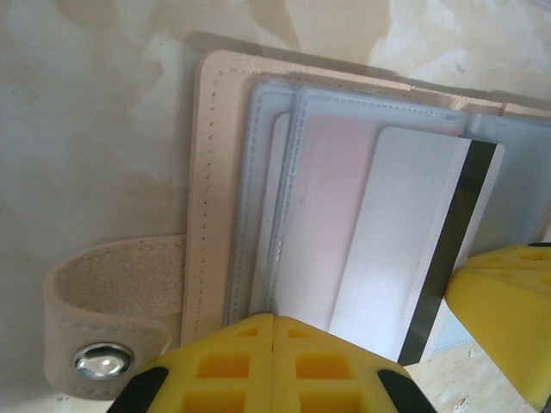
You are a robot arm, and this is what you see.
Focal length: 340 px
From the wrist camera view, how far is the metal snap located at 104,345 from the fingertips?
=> Approx. 0.045 metres
